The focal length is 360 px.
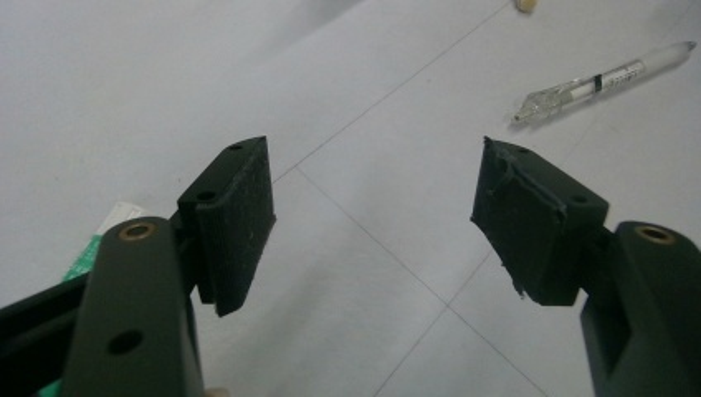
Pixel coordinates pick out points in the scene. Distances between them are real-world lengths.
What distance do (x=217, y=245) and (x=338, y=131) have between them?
0.117 meters

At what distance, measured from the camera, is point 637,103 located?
0.209 metres

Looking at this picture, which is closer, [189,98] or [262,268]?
[262,268]

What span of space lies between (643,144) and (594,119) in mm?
28

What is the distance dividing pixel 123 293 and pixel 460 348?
12.0cm

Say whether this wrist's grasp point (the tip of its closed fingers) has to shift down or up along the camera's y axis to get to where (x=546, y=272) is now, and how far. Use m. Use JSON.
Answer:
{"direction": "down", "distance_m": 0.021}

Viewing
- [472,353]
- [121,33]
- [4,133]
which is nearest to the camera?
[472,353]

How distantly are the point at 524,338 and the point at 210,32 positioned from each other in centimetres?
22.9

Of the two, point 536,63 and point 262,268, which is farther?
point 536,63

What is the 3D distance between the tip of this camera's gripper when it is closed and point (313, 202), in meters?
0.061

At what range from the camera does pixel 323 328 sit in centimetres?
13.8

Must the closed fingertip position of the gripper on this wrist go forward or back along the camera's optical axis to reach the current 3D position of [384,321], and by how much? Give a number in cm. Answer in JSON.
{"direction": "forward", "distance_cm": 3.3}

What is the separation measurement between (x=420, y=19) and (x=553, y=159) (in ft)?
0.402

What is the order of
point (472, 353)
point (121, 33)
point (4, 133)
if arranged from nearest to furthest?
1. point (472, 353)
2. point (4, 133)
3. point (121, 33)

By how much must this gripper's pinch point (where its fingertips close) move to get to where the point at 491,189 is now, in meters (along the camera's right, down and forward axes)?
(0.035, 0.002, -0.007)

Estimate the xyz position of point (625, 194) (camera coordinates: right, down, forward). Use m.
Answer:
(0.137, -0.002, 0.178)

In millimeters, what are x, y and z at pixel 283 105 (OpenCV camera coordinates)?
(-36, -50, 190)

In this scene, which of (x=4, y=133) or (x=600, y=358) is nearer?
(x=600, y=358)

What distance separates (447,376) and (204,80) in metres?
0.185

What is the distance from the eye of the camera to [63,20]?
0.689 feet

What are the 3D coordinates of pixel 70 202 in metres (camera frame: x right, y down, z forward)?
(-0.123, 0.002, 0.156)

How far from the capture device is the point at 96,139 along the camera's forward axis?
17.2 cm

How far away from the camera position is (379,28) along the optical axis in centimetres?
22.5

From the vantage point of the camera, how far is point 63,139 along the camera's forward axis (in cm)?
17.1

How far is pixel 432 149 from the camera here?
18.3cm

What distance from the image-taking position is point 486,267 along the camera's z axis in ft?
0.508

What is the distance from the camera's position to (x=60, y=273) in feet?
0.463
